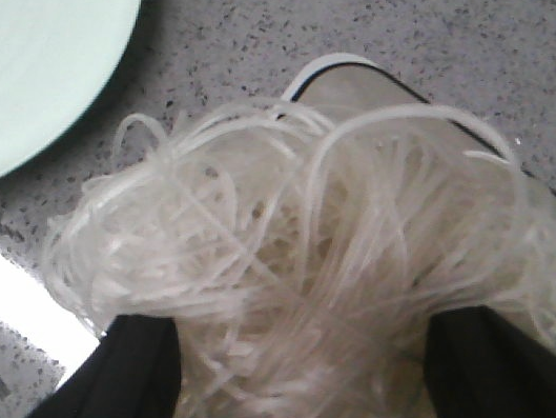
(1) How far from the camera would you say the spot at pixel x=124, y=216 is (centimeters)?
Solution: 12 cm.
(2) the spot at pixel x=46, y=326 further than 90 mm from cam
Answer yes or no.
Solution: Yes
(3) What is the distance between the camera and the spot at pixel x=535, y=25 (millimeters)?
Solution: 219 mm.
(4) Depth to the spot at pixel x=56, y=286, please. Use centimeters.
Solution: It's about 15 cm away.
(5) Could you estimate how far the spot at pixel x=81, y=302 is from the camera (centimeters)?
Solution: Close to 13 cm.
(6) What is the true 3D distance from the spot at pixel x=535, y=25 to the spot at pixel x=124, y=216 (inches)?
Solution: Just about 8 in.
